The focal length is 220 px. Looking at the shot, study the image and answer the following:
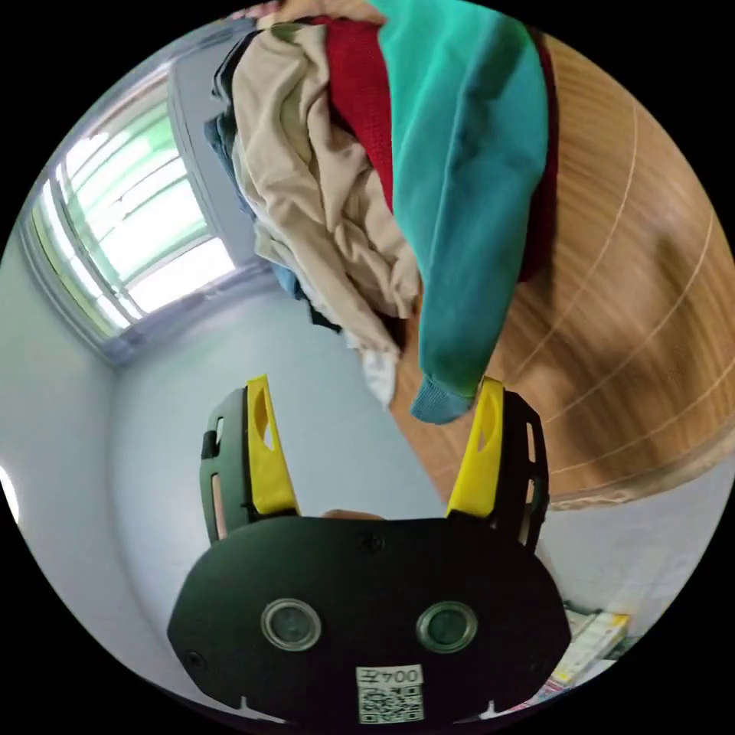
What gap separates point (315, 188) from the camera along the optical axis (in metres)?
0.313

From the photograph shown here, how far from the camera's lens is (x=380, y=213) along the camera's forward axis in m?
0.320

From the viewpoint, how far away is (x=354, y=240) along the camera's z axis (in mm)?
370

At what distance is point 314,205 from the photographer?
0.324 m

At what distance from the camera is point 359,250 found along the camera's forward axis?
377mm
